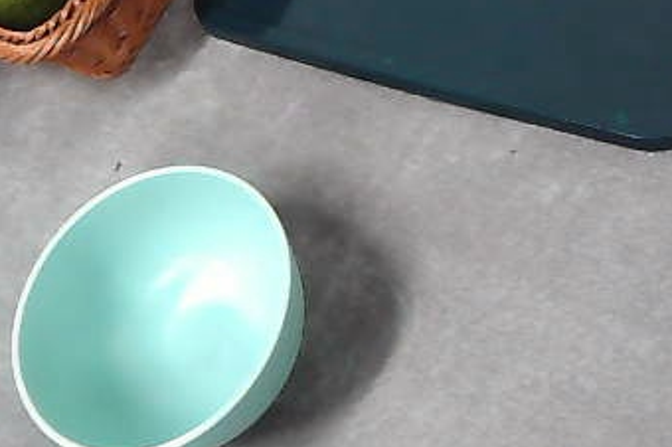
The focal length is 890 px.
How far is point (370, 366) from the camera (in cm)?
35.1
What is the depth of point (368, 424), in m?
0.341
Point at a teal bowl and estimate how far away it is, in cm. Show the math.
Pixel: (159, 311)
Opposite edges: (16, 313), (303, 313)
Apparent size = 303 - 16 = 287 px
True size ≈ 11.6 cm
Distance = focal length * true size / apparent size = 890 * 11.6 / 287 = 36.0 cm
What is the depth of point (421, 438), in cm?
33.1
